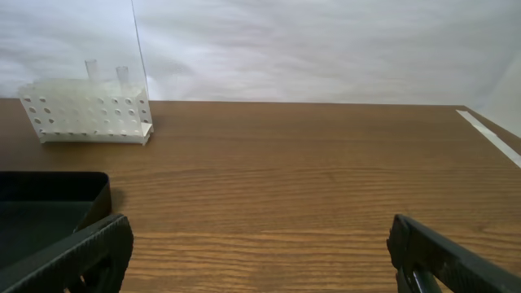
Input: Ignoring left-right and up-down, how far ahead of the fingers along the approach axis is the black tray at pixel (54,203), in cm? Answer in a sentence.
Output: To be level with the black tray, the gripper must still advance 14.9 centimetres.
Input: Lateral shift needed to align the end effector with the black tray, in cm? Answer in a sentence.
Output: The lateral move that lines the hand up with the black tray is 26.4 centimetres to the left.
